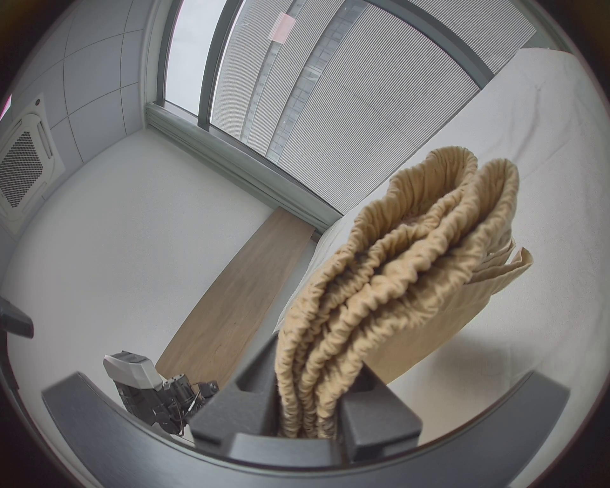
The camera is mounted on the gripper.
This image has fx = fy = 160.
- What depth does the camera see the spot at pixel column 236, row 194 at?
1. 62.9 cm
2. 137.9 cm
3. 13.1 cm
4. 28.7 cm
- 2.
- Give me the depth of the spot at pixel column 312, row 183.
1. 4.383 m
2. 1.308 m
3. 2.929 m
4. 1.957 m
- 2.
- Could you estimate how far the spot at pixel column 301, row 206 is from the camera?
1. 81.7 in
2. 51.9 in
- 2.
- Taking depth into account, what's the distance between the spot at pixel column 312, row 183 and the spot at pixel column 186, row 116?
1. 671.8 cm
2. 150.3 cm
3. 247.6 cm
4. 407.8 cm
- 2.
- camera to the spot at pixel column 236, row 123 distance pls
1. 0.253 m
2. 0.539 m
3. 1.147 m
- 3.
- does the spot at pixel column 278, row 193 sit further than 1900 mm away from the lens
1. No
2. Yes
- 1.
